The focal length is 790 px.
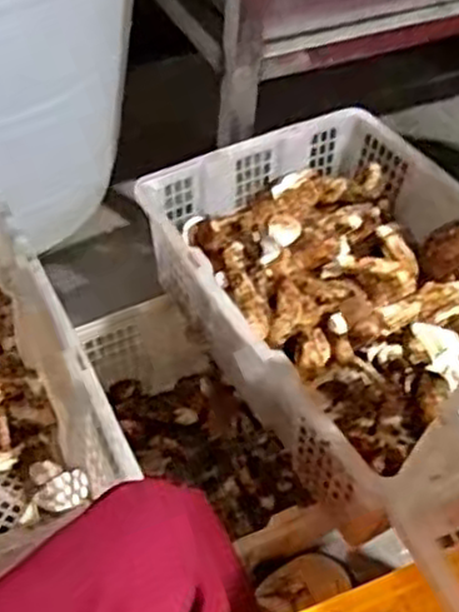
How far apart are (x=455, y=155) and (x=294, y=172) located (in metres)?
0.684

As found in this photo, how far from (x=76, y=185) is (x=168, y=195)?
1.163 feet

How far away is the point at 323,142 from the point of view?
3.403ft

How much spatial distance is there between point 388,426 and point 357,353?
100 mm

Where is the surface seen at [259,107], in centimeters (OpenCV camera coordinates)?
(4.1, -27.1, 105.9)

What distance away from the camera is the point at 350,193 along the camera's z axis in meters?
1.014

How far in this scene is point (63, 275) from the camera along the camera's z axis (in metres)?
1.228

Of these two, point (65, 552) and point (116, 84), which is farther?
point (116, 84)

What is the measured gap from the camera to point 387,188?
101.6 cm

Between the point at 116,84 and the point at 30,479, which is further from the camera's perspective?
the point at 116,84

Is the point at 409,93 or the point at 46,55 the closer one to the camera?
the point at 46,55

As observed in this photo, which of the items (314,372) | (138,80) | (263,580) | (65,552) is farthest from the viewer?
(138,80)

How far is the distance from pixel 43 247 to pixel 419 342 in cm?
68.5

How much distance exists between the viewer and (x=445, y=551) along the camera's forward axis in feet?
2.180

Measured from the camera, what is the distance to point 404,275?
0.904 metres

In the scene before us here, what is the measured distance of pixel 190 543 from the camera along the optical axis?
1.791 ft

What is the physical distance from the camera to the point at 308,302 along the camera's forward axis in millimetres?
889

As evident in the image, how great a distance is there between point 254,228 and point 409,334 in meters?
0.206

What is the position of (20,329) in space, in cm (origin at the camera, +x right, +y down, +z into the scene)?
(-27.6, 3.1, 102.9)

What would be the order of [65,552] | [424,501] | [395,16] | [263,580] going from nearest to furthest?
[65,552] < [424,501] < [263,580] < [395,16]

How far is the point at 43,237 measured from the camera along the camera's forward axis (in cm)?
128.2

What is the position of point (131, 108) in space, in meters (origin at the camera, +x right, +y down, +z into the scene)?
(-0.198, -0.403, 1.570)

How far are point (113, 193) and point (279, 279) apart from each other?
24.18 inches
